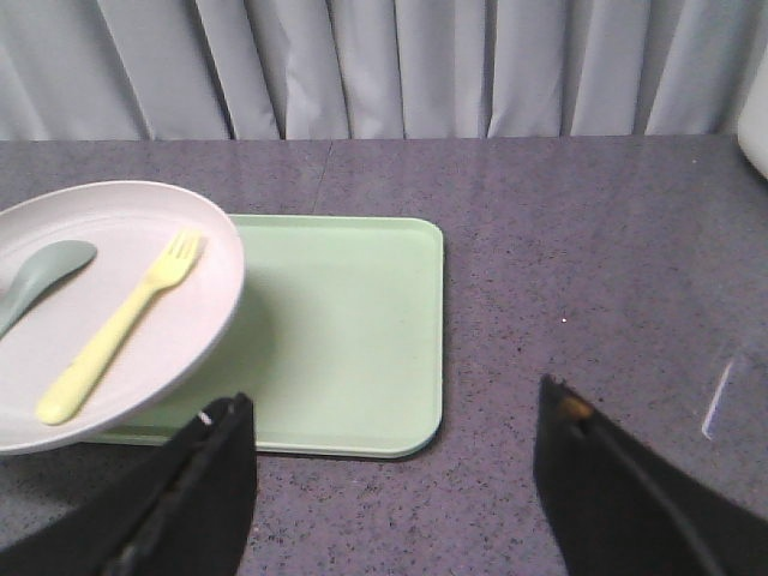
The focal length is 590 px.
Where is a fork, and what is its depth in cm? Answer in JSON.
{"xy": [67, 393], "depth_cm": 36.3}
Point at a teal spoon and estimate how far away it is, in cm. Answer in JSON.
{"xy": [65, 257], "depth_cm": 44.8}
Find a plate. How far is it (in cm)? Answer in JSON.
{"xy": [126, 216], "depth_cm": 47.2}
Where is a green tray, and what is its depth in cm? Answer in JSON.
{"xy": [331, 342], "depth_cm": 45.2}
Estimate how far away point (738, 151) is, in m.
0.677
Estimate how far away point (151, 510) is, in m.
0.075
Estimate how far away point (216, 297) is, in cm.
40.7
